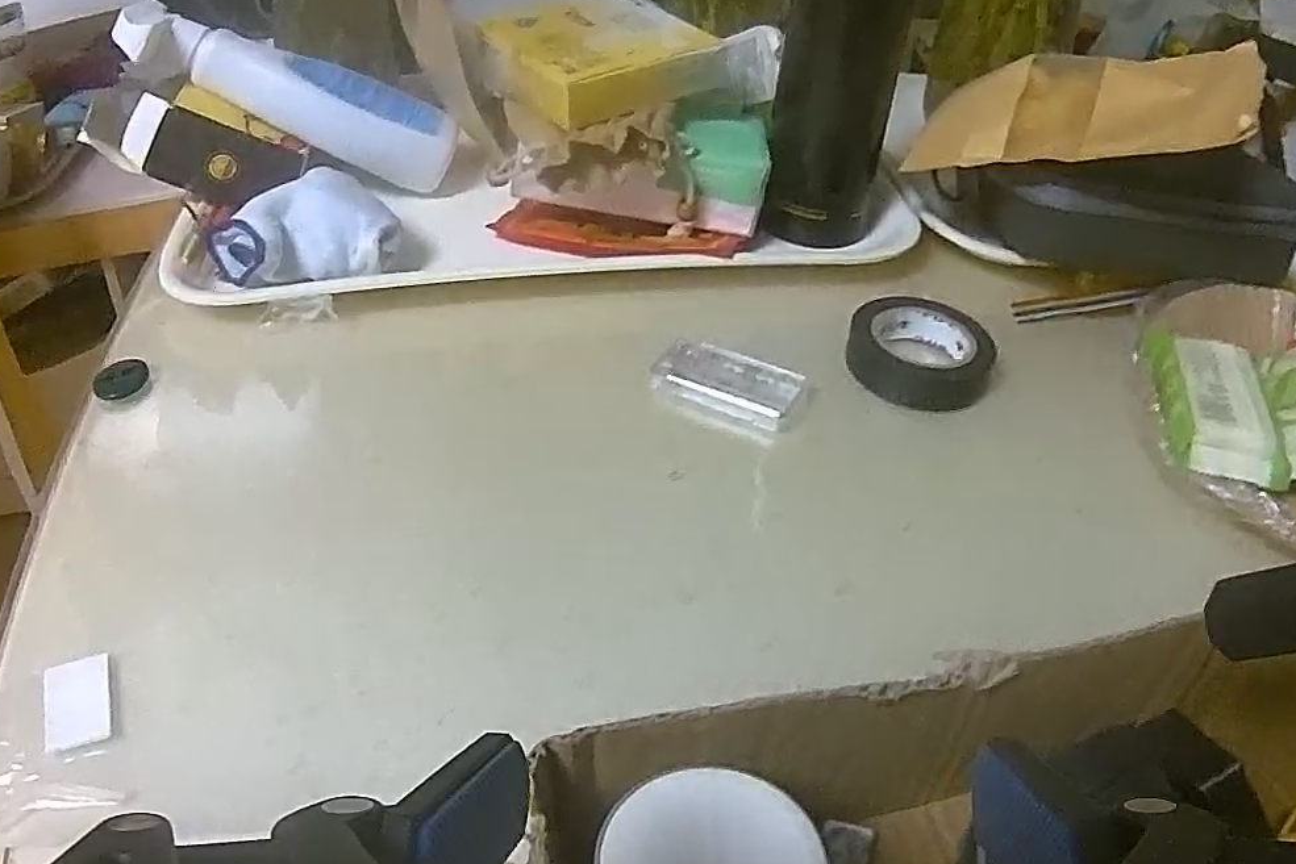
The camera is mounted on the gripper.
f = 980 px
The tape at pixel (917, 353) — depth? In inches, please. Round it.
19 inches
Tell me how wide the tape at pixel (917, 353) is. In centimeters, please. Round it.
7 centimeters
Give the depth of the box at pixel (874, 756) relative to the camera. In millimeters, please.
262 millimeters
